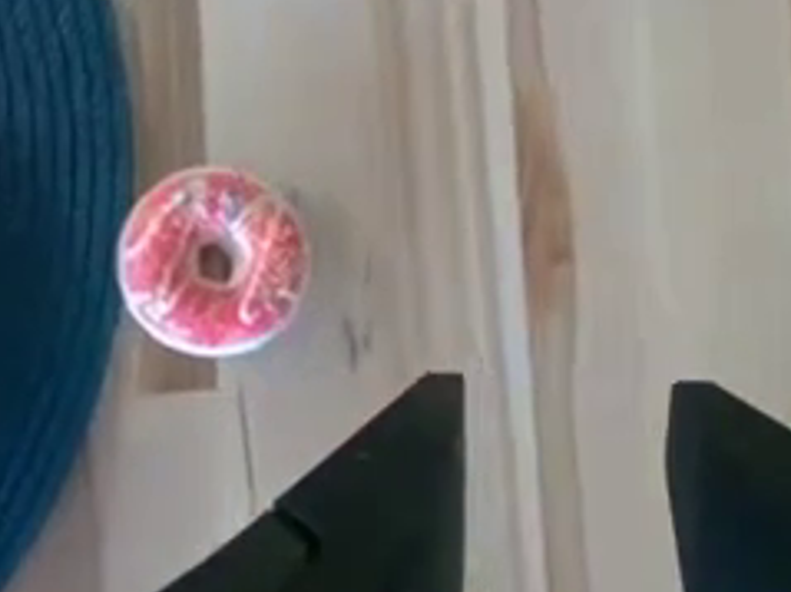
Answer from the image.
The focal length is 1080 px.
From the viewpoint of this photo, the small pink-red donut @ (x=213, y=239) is 281 millimetres away.
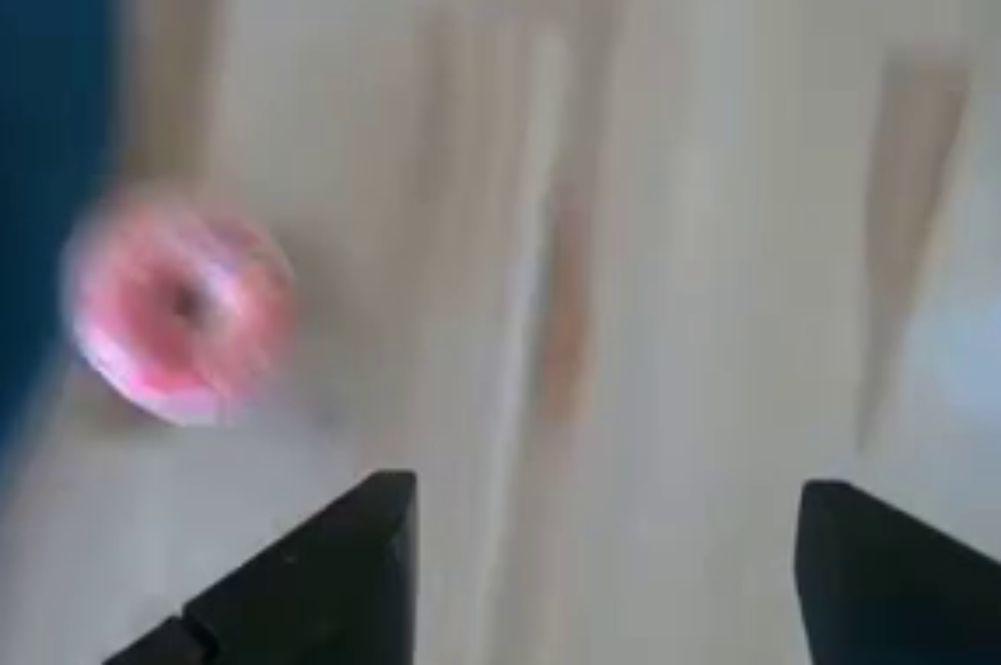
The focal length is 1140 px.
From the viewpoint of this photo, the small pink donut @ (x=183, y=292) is 257 millimetres away.
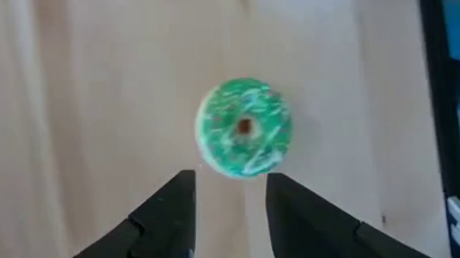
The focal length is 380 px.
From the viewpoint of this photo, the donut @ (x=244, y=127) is 191 millimetres away.
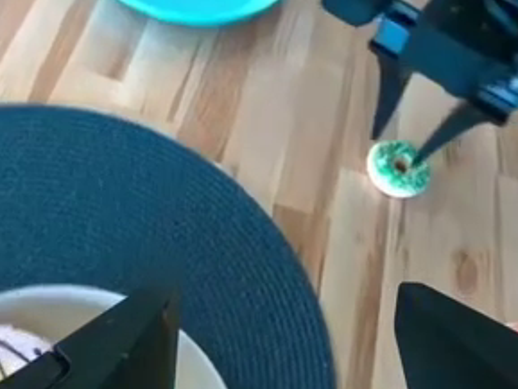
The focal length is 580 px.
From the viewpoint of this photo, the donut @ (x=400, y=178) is 453 millimetres away.
